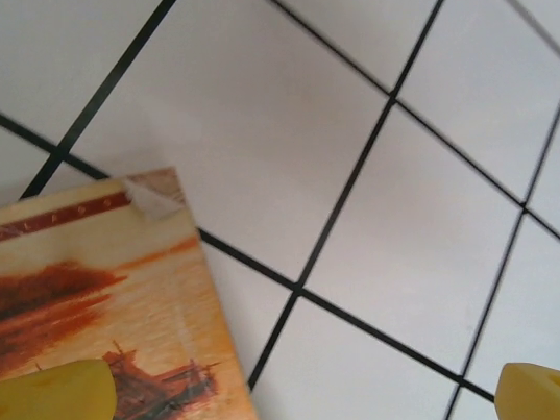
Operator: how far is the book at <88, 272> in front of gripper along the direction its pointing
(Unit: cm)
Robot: 3.0 cm more.
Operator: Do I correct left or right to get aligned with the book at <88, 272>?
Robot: That's left.
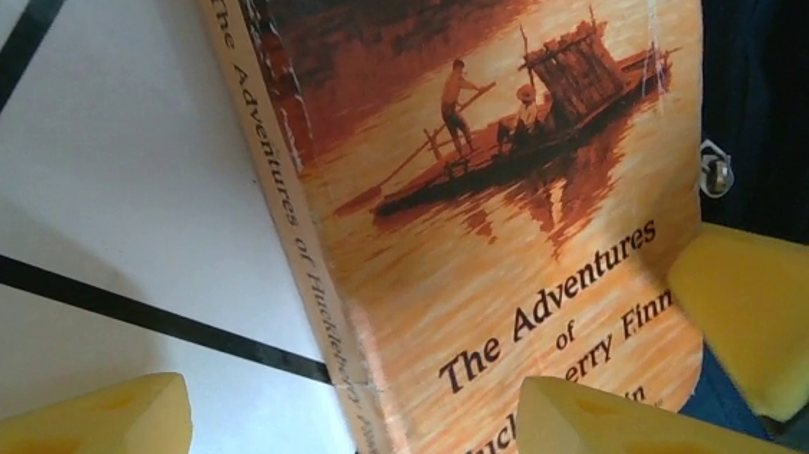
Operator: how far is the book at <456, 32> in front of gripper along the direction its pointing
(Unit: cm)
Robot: 3.4 cm more.
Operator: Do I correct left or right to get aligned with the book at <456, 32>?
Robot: That's right.
